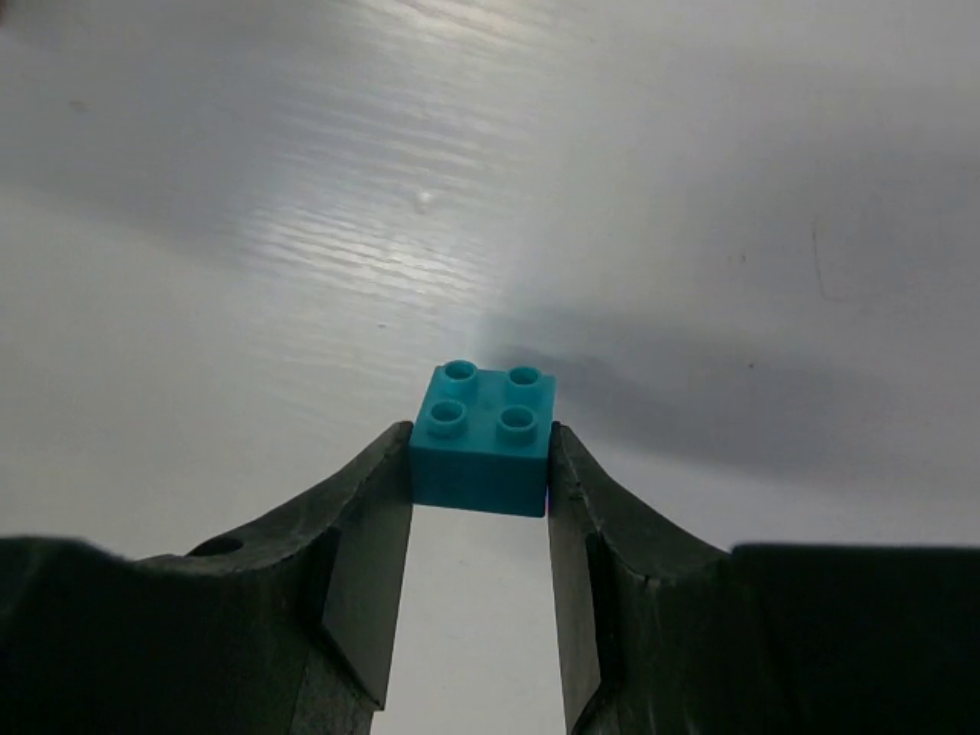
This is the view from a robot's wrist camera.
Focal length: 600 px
Q: Across, is the small teal brick at pixel (x=478, y=447) bigger than 1.4 cm?
(A) No
(B) Yes
A: B
